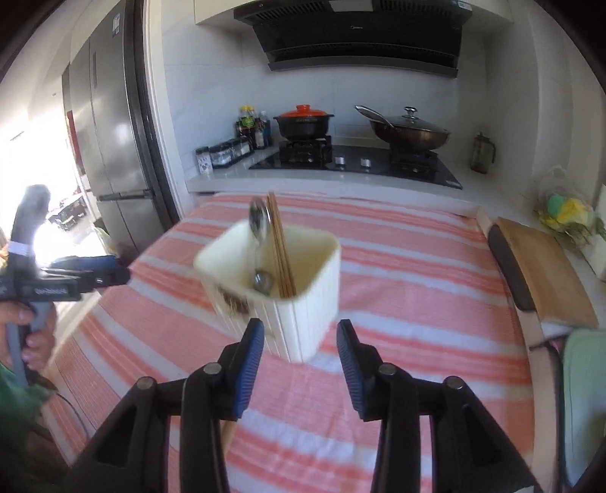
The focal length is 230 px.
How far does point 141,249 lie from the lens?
3.869 feet

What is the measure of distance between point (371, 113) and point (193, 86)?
2.375ft

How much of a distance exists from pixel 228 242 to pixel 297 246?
3.88 inches

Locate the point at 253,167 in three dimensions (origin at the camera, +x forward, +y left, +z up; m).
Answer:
(0.802, 0.169, 0.351)

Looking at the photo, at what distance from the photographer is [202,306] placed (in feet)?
1.238

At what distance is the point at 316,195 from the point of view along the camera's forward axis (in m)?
0.674

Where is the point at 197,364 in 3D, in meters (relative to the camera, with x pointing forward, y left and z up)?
(0.292, 0.146, -0.147)

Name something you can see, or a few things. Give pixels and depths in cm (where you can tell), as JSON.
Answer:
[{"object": "wooden cutting board", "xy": [545, 273]}, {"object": "cream utensil holder", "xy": [303, 303], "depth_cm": 22.2}, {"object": "metal spoon", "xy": [260, 220], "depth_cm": 32.8}, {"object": "grey fridge", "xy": [113, 143]}]

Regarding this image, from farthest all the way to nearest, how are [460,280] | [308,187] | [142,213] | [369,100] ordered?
[142,213] > [369,100] > [308,187] > [460,280]

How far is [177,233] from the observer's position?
1.919ft

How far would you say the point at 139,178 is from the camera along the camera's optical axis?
0.815 m

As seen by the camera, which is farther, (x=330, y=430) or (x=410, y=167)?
(x=410, y=167)

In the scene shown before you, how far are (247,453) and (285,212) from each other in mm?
548

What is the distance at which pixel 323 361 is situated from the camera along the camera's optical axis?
28.9cm

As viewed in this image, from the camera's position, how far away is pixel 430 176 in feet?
2.144

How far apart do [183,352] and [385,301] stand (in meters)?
0.327

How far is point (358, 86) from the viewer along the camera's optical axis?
0.854 metres
